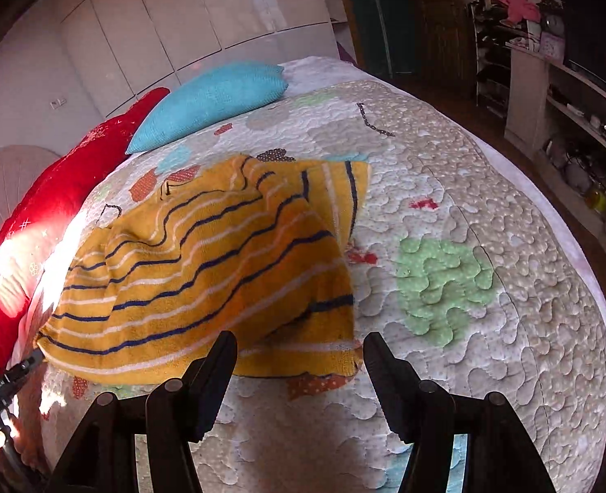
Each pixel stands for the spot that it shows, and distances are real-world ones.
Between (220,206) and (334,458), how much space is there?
21.1 centimetres

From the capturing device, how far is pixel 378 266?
0.188 m

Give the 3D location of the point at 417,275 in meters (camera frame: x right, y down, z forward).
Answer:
(0.086, 0.020, 0.175)

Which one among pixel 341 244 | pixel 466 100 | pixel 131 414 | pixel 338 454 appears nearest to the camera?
pixel 131 414

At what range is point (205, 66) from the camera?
1.520 meters

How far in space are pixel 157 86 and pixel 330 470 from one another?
2.404 metres

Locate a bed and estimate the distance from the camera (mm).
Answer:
(488, 249), 171 mm

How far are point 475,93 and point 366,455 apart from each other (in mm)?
2482

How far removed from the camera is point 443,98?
1688mm

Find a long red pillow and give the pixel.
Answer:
[50, 200]

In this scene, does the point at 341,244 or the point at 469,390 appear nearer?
the point at 469,390

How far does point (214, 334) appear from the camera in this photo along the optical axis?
0.520ft

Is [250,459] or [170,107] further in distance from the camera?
[170,107]

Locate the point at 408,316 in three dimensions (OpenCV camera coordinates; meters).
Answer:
(0.072, 0.047, 0.157)

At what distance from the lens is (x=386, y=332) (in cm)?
15.4

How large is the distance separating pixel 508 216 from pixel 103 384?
17.40 inches

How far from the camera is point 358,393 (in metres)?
0.133

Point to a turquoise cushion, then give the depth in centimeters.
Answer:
(209,100), 49.0 centimeters

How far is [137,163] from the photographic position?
0.538 meters

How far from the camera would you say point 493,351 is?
0.123 meters
